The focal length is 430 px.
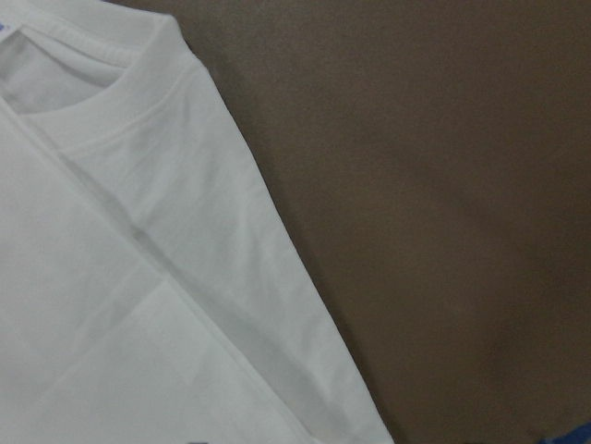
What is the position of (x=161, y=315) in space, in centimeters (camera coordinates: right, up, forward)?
(-5.8, -4.1, 18.3)

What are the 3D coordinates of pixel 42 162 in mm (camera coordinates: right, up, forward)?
(-119, 27, 199)

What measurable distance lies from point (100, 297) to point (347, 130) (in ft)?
0.426

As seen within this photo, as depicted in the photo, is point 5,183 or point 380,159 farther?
point 5,183

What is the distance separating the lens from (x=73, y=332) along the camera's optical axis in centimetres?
18.9

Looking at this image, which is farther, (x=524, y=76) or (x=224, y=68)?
(x=224, y=68)

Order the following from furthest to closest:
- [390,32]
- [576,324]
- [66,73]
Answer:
[66,73] → [390,32] → [576,324]

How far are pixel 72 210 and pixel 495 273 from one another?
0.600ft

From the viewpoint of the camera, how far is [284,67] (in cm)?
18.7

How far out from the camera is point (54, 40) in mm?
204

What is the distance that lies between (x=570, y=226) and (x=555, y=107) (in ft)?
0.154

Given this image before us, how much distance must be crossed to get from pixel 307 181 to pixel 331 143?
1.9cm

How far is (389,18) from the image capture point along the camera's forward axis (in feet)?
0.597

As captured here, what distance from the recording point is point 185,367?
0.179m

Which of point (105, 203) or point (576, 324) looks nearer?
point (576, 324)

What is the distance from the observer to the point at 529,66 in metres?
0.171

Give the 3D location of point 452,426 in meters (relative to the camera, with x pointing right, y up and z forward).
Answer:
(0.059, -0.078, 0.162)

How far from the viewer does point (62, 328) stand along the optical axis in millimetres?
190

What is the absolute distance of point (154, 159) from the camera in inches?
7.51

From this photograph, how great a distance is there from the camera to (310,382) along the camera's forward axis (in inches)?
6.71

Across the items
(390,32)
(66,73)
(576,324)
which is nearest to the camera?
(576,324)

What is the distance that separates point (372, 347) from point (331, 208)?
0.058 metres

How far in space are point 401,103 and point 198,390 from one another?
14.6cm
